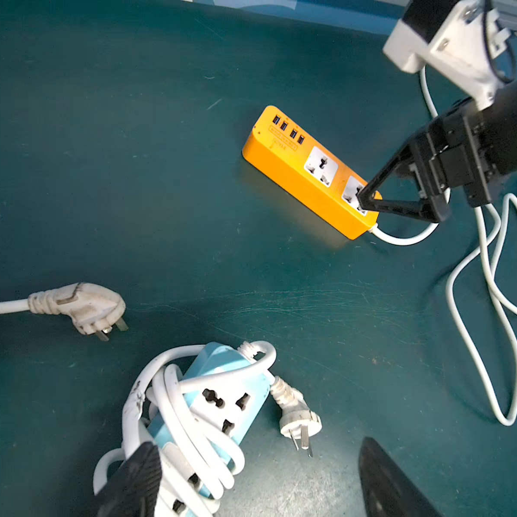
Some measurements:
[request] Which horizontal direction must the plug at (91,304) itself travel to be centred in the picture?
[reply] Right
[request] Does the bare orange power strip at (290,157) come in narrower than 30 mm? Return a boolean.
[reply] False
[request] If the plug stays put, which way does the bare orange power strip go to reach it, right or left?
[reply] Left
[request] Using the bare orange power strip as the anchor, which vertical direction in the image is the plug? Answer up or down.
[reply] Down
